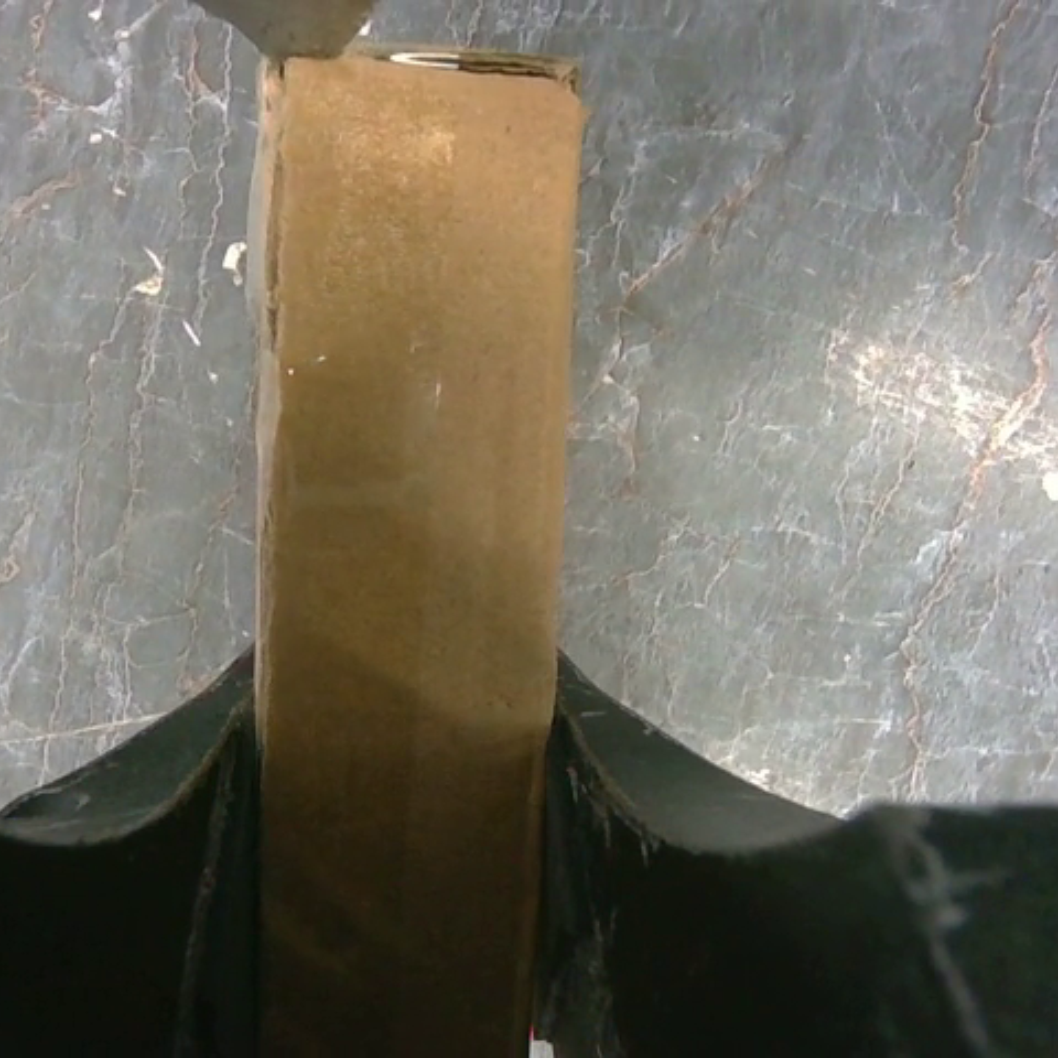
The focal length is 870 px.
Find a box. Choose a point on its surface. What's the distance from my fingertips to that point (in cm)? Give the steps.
Where the fingertips would meet: pixel (405, 644), depth ≈ 14.9 cm
Box: pixel (417, 170), depth ≈ 8.7 cm
Forward = object depth − fingertip depth = 8.7 − 14.9 = -6.2 cm
Right of the fingertips ≈ 0.2 cm
Down from the fingertips ≈ -5.6 cm
Straight-line distance = √(forward² + right² + down²) = √((-6.2)² + 0.2² + (-5.6)²) = 8.4 cm
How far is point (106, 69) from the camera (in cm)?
22.8
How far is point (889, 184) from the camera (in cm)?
19.0
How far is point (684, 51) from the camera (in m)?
0.196
